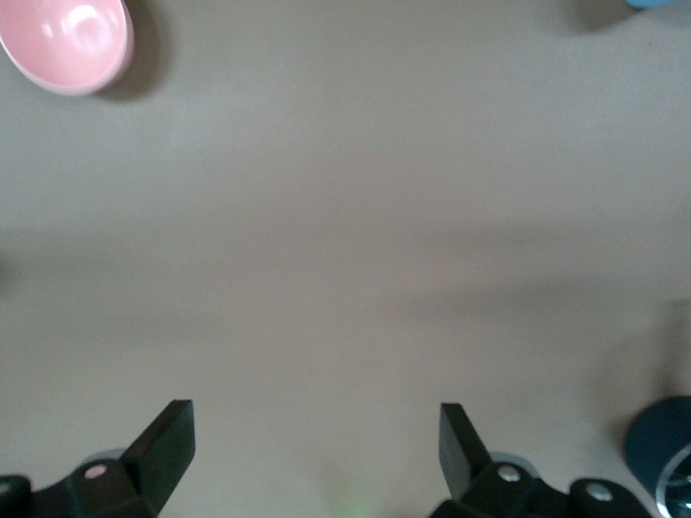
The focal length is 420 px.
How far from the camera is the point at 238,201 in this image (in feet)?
1.73

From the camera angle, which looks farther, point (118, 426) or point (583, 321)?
point (118, 426)

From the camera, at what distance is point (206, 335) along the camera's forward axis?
575 mm

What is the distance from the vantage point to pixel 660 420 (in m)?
0.57

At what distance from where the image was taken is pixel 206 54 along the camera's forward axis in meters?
0.48

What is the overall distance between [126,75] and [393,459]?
0.63 meters

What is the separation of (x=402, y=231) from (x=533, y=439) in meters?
0.38

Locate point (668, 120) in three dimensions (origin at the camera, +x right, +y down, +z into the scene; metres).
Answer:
(0.385, -0.169, 0.497)

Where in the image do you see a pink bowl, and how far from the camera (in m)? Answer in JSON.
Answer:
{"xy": [68, 41], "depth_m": 0.471}

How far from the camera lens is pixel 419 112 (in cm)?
49.7

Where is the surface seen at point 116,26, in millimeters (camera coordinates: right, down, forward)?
(-260, -262, 463)

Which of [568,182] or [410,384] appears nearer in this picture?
[568,182]

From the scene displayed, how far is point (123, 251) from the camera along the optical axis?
545mm

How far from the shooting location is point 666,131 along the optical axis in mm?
500

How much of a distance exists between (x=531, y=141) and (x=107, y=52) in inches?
20.06

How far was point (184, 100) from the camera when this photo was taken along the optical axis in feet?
1.63

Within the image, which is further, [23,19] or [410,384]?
[410,384]

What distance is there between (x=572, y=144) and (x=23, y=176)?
2.243 feet
